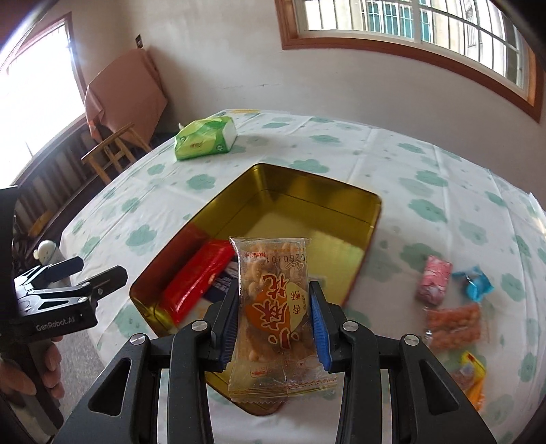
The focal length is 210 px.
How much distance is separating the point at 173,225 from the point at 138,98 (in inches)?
86.24

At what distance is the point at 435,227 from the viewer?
0.231 m

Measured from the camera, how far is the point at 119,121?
1.460 metres

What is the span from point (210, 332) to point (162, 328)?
0.151m

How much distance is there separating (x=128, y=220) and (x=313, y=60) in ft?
3.957

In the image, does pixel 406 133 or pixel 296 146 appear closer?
pixel 296 146

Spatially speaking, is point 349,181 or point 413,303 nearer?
point 413,303

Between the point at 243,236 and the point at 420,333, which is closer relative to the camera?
the point at 420,333

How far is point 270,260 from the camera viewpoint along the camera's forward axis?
4.71 inches

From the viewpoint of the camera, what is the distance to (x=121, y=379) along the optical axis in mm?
46

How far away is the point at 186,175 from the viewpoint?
15.60 inches

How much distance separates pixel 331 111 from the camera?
1.070 meters

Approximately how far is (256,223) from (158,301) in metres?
0.160

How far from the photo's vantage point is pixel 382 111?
2.908 feet

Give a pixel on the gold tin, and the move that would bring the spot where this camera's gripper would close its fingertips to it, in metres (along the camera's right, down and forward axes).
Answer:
[327, 202], offset (0.069, -0.075, 0.138)

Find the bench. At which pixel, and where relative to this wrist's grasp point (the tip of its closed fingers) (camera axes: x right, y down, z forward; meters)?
(426, 160), offset (0.322, -0.187, 0.211)

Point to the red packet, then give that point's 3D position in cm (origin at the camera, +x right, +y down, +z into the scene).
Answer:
[196,278], at (-7.8, 4.7, 19.8)

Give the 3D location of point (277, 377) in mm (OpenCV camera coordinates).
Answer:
(2, 77, 92)

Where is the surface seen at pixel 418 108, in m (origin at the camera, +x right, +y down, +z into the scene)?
(0.743, -0.628, 0.747)

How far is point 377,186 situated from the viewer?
298mm
